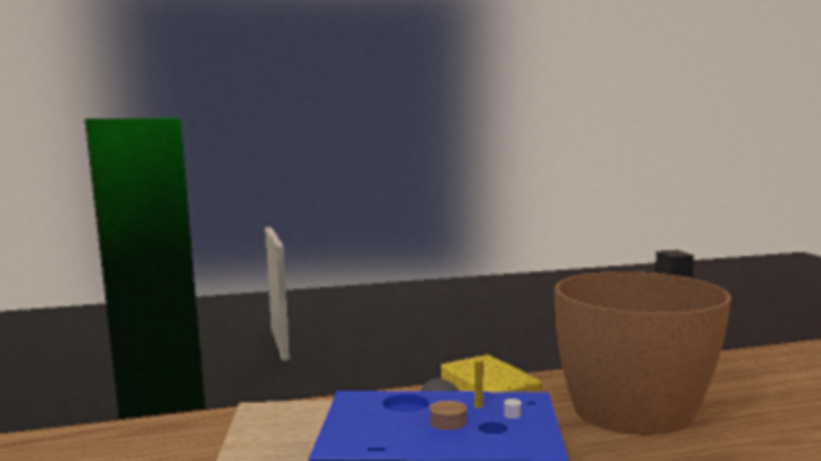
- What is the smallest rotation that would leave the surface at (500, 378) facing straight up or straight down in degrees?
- around 1°
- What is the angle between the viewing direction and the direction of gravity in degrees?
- around 80°
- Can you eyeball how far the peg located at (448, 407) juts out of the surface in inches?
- around 0.5 inches
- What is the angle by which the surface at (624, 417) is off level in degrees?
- around 72°
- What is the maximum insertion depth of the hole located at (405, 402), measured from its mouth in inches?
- around 0.4 inches
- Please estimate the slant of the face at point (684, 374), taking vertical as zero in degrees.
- around 11°
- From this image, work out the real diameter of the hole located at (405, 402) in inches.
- around 1.6 inches
